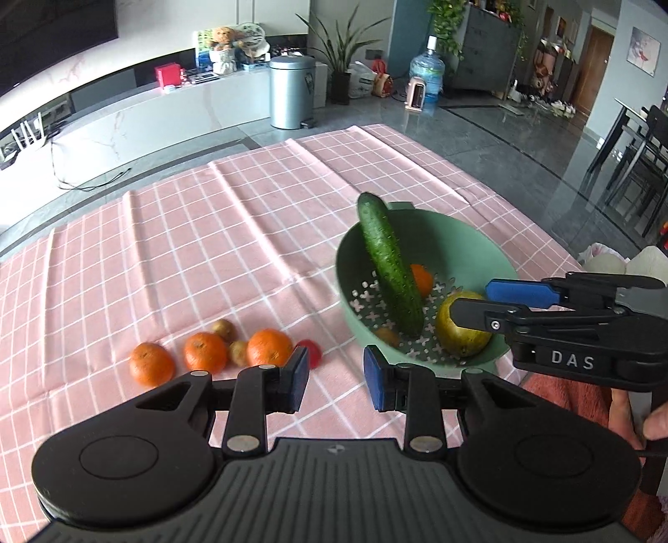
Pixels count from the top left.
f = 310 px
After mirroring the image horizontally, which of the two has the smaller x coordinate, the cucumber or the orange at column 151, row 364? The cucumber
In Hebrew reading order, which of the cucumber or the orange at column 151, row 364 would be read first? The cucumber
